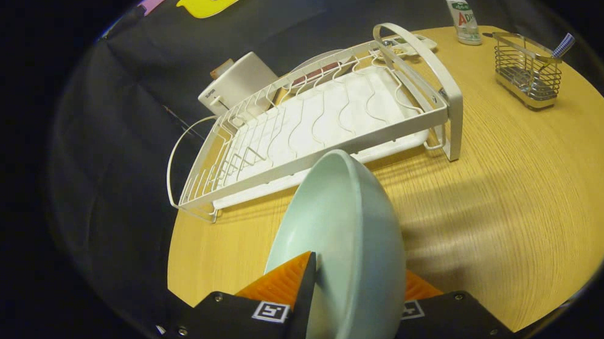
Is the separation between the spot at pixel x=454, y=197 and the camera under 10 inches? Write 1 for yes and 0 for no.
1
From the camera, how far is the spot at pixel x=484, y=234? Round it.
4 inches
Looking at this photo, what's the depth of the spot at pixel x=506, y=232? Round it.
3 inches
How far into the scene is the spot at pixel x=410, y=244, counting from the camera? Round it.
5 inches
